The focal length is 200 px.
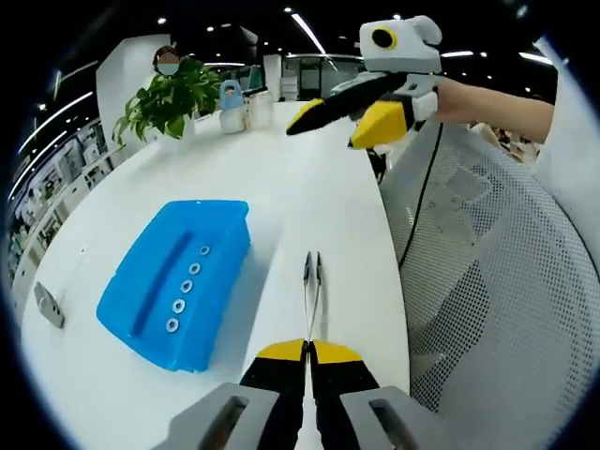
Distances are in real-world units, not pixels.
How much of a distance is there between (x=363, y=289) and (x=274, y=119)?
79.5cm

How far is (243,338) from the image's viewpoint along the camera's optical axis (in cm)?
14.7

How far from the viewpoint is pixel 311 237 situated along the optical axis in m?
0.230

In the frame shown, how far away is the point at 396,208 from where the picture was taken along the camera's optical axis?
0.272 m

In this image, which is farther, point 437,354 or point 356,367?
point 437,354

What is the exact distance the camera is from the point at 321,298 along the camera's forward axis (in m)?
0.176

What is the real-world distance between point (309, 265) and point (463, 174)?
0.220 m

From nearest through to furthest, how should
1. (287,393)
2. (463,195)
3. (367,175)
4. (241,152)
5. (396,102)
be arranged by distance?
1. (287,393)
2. (396,102)
3. (463,195)
4. (367,175)
5. (241,152)

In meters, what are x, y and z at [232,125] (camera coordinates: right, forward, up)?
(-0.267, 0.539, 0.397)

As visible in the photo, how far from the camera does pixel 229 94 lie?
46.5cm

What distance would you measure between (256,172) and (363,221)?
22.6 cm

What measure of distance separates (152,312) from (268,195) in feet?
0.749

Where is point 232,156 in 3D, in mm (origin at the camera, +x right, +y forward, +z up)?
(-194, 416, 211)

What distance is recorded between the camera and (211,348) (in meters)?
0.134

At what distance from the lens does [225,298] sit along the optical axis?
164 millimetres

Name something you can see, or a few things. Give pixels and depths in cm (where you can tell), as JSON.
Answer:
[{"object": "tweezers", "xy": [317, 272], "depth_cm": 19.6}, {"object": "container", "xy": [219, 306], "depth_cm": 15.3}, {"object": "mesh chair", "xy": [469, 281]}]

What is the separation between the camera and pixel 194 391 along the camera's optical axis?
10.7 centimetres
